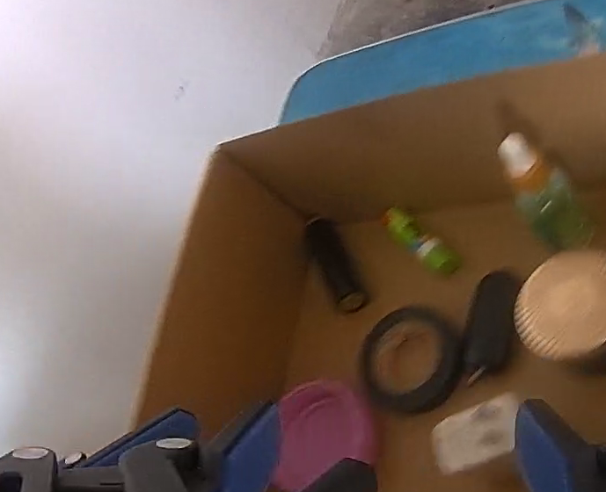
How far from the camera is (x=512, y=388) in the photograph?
0.35 m

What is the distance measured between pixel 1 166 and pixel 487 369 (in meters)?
0.78

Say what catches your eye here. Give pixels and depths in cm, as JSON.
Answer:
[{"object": "pink lid", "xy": [325, 435], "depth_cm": 40.9}]

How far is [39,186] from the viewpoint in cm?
93.2

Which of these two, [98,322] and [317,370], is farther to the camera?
[98,322]

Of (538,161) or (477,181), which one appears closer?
(538,161)

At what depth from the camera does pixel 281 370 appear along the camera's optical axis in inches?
18.14

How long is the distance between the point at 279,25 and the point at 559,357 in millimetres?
1174

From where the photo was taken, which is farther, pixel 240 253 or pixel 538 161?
pixel 240 253

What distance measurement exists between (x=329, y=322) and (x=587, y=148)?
212 millimetres

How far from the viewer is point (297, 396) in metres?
0.42

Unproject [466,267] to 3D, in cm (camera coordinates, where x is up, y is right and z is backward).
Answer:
(-1.4, 10.4, -41.2)

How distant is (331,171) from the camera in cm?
43.4

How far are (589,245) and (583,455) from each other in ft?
1.01

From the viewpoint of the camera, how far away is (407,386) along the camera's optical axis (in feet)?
1.29

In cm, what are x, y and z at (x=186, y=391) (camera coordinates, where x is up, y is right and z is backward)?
(-8.8, -7.3, -39.2)

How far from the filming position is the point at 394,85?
1.774 ft

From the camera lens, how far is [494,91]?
329 mm
